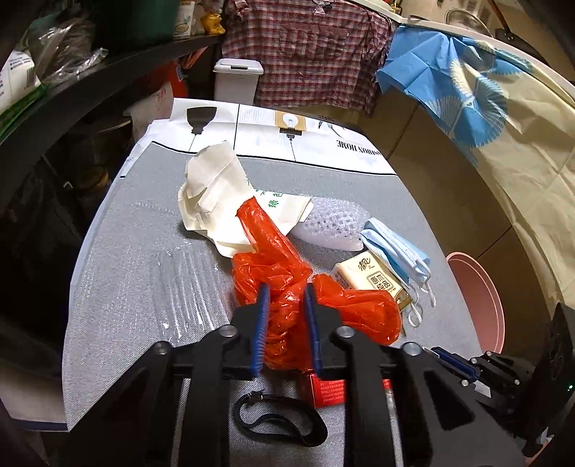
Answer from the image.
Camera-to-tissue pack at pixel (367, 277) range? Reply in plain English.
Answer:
19.4 centimeters or so.
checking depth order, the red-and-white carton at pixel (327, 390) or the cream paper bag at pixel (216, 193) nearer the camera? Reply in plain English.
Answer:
The red-and-white carton sits closer.
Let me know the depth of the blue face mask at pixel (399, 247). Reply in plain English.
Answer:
Maybe 20.3 centimeters.
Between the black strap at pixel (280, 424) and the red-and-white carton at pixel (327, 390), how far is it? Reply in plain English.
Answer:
It comes to 4.1 centimeters.
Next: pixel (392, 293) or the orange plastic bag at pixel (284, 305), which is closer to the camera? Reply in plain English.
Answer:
The orange plastic bag at pixel (284, 305) is in front.
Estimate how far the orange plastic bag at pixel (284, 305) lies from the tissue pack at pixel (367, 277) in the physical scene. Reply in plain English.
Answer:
About 10.8 centimeters, straight-line.
